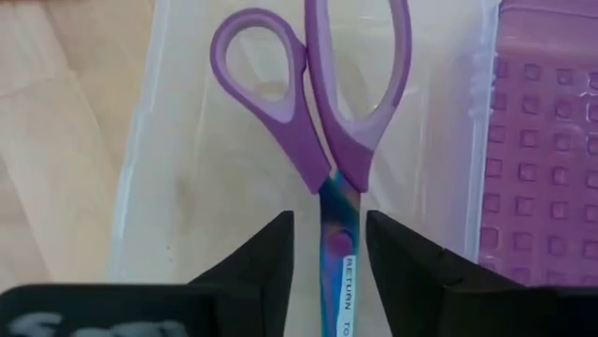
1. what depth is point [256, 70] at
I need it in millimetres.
153 millimetres.
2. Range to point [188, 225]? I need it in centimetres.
14.7 centimetres.
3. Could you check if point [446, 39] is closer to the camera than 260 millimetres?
Yes.
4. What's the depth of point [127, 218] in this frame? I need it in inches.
5.8 inches.
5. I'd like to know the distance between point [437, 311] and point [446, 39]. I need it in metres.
0.148 metres.
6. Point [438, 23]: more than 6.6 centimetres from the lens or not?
Yes.
